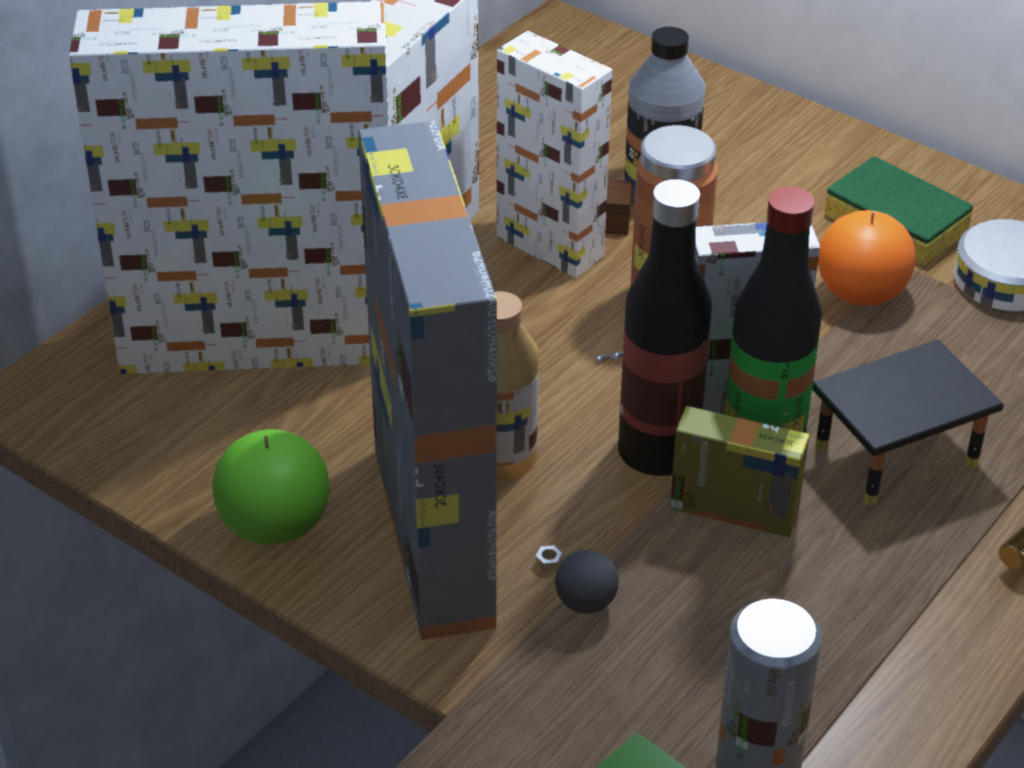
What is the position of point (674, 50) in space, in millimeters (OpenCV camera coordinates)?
(131, -268, 1641)

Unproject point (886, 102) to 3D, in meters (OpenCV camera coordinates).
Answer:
(0.335, -0.251, 1.822)

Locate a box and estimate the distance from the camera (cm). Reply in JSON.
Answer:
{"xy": [231, 179], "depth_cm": 145.2}

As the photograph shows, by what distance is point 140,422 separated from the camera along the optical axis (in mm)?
1523

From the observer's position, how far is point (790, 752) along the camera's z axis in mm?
1230

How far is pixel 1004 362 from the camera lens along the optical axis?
1.58 m

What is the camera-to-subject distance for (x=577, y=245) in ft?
5.36

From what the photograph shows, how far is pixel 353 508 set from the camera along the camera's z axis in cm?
145.6

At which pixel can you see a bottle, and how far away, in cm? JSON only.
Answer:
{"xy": [777, 322], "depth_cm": 137.9}

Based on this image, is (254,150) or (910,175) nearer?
(254,150)

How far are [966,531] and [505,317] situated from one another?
360 mm

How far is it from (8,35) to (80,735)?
2.332ft

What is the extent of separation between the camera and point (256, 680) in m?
2.07

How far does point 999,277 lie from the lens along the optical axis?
1.60 m

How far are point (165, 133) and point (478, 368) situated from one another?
13.62 inches

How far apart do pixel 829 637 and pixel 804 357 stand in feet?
0.63

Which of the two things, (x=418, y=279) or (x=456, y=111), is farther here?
(x=456, y=111)

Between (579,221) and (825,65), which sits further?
(825,65)

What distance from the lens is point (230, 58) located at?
1.39m
